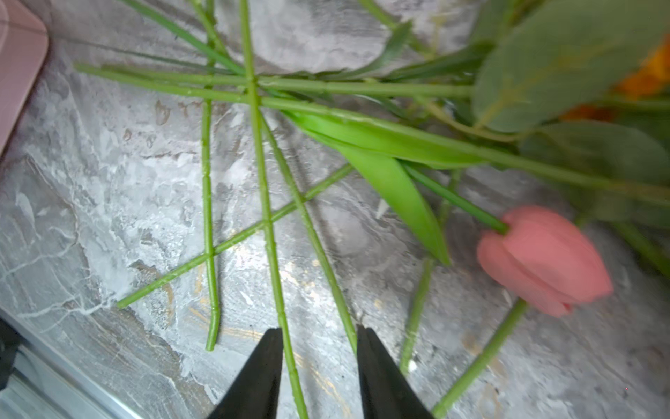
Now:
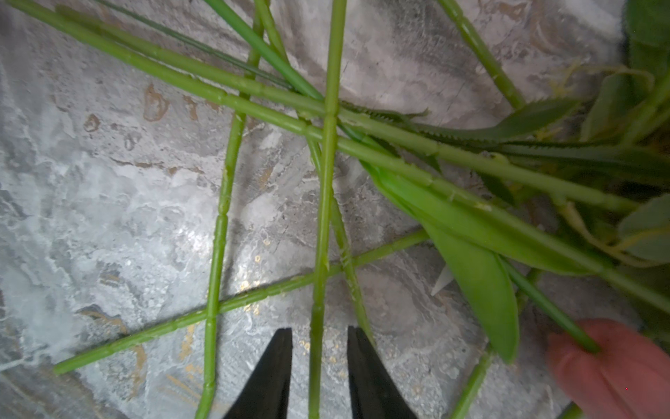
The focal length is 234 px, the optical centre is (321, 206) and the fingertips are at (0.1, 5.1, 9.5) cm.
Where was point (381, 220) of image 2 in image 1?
[325, 163]
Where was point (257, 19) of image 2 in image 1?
[207, 36]
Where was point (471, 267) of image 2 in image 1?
[380, 176]
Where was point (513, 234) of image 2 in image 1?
[400, 140]
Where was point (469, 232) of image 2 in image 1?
[370, 145]
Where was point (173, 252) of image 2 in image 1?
[183, 214]
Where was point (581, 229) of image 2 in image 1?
[445, 119]
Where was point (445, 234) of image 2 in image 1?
[352, 150]
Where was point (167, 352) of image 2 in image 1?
[186, 289]
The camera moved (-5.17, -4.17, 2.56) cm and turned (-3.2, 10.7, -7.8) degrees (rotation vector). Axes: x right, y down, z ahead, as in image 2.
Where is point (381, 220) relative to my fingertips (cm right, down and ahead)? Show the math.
Same point in image 1: (325, 163)
Lens distortion: small
Corrected for the turn = (325, 163) rotated by (3.2, -10.7, 7.8) degrees = (288, 147)
Parallax in x = 288 - 381 = -93 px
Pixels from centre = 288 - 321 = -33 px
Depth = (focal length · move right - pixels from centre · move ahead) / parallax = (234 · (-5.17) - (-33) · 2.56) / (-93) = (-1209.78 - (-84.48)) / (-93) = -1125.3 / (-93) = 12.1 cm
Right of the camera = (x - centre x) · depth / focal length = (381 - 321) · 12.1 / 234 = 3.1 cm
Down from the camera = (y - centre y) · depth / focal length = (220 - 206) · 12.1 / 234 = 0.7 cm
From the fingertips = (right, down, depth) - fingertips = (3.1, 0.7, 12.1) - (0.1, 5.1, 9.5) = (3.0, -4.4, 2.6) cm
Between the fingers? no
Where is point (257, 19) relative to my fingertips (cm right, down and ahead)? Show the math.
Same point in image 1: (207, 36)
Lens distortion: small
Corrected for the turn = (207, 36) rotated by (3.2, -10.7, 7.8) degrees = (170, -26)
Parallax in x = 170 - 257 = -87 px
Pixels from centre = 170 - 321 = -151 px
Depth = (focal length · move right - pixels from centre · move ahead) / parallax = (234 · (-5.17) - (-151) · 2.56) / (-87) = (-1209.78 - (-386.56)) / (-87) = -823.22 / (-87) = 9.5 cm
Right of the camera ≈ -2.6 cm
Down from the camera ≈ -7.1 cm
From the fingertips = (right, down, depth) - fingertips = (-2.6, -7.1, 9.5) - (0.1, 5.1, 9.5) = (-2.7, -12.2, 0.0) cm
Between the fingers? no
